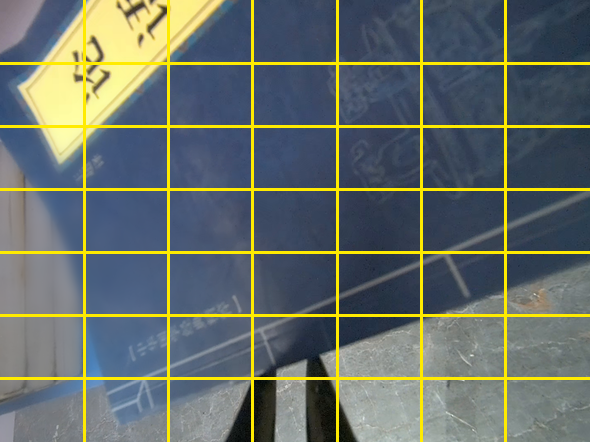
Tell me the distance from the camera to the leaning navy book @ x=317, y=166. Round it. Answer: Around 8 cm.
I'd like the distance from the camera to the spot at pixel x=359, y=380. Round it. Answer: Around 23 cm.
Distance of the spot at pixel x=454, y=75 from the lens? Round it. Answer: Around 6 cm.
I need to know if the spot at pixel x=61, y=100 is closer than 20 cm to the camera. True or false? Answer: True.
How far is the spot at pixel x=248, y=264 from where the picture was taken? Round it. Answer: Around 8 cm.
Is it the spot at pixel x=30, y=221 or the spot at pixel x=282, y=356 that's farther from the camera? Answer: The spot at pixel x=30, y=221.
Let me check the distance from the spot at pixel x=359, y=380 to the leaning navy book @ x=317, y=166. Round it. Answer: Around 21 cm.
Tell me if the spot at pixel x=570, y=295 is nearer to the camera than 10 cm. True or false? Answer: False.
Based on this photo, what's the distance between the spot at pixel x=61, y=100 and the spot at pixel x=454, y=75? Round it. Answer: Around 13 cm.
